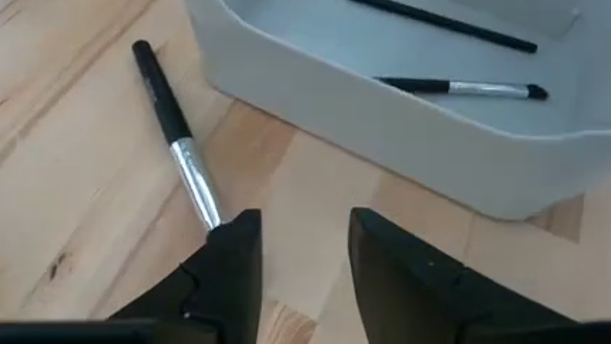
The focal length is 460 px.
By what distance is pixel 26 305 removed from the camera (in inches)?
6.69

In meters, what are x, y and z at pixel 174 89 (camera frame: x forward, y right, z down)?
(0.227, -0.067, -0.042)

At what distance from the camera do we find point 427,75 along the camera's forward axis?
0.244m

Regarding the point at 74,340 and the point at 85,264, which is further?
the point at 85,264

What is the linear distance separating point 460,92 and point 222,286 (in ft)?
0.666

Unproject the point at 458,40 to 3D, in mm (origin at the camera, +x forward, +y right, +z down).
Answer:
(257, 84, -73)

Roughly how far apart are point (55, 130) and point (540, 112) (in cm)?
23.8

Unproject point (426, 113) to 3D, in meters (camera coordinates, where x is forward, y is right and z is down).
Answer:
(0.168, 0.043, -0.021)

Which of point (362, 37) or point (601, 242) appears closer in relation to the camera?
point (601, 242)

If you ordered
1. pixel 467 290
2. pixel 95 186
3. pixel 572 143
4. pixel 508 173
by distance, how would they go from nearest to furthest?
pixel 467 290, pixel 572 143, pixel 508 173, pixel 95 186

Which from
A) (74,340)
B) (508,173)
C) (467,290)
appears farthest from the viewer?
(508,173)

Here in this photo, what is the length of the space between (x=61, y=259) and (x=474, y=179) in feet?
0.556

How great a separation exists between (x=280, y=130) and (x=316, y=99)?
0.106ft

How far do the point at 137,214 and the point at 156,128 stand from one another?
0.045 m

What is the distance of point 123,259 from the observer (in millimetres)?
183

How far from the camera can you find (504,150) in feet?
0.537

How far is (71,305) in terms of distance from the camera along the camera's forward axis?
0.172 m

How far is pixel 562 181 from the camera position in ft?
0.547

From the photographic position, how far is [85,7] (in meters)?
0.249

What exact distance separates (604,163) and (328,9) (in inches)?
6.46

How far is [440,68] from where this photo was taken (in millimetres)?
247

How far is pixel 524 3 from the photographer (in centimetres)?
25.5

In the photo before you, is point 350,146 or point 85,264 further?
point 350,146
